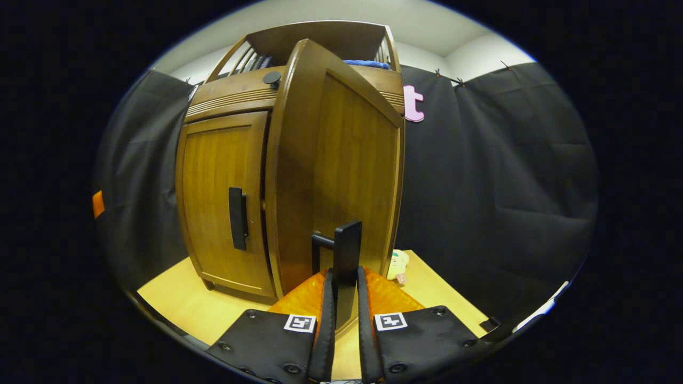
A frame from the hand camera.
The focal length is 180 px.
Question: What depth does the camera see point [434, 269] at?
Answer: 966 millimetres

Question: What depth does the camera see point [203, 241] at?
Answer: 331 millimetres

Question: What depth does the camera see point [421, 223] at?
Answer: 939 millimetres

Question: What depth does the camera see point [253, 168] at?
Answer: 313 millimetres

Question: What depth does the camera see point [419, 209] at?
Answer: 928 millimetres

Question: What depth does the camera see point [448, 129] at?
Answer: 868 millimetres

